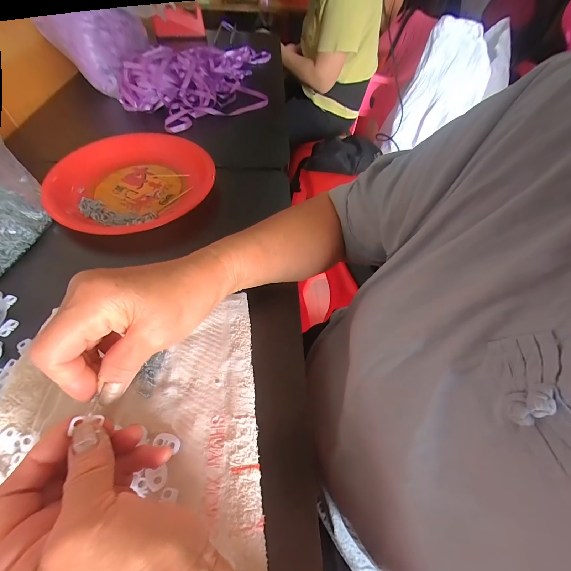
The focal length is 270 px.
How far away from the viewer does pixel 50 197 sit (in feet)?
1.146

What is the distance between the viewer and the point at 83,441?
162 millimetres

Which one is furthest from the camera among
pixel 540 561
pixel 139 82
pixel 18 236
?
pixel 139 82

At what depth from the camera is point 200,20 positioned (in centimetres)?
74.4

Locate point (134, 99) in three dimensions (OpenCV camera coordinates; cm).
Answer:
(-29.2, -36.0, 52.9)

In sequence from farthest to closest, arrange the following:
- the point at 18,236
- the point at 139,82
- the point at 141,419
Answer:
the point at 139,82 → the point at 18,236 → the point at 141,419

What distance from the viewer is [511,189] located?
0.176m

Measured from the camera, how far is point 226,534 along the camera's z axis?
19.5cm

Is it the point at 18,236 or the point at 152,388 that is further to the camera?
the point at 18,236

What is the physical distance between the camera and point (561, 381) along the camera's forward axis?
14.0 cm

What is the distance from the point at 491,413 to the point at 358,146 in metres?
0.891

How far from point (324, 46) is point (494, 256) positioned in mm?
927

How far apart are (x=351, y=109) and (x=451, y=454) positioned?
1.182m

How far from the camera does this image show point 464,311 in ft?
0.610

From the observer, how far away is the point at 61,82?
0.566 m

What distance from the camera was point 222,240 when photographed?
9.43 inches

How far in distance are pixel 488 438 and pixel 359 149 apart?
2.954ft

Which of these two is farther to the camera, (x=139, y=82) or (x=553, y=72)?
(x=139, y=82)

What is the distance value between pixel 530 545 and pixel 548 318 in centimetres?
12.1

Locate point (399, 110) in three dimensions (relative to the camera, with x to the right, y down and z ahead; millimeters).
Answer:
(530, -808, 1265)

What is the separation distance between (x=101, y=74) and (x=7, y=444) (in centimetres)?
66.7

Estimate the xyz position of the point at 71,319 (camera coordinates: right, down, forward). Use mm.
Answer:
(-120, 19, 153)

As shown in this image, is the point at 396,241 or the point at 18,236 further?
the point at 18,236
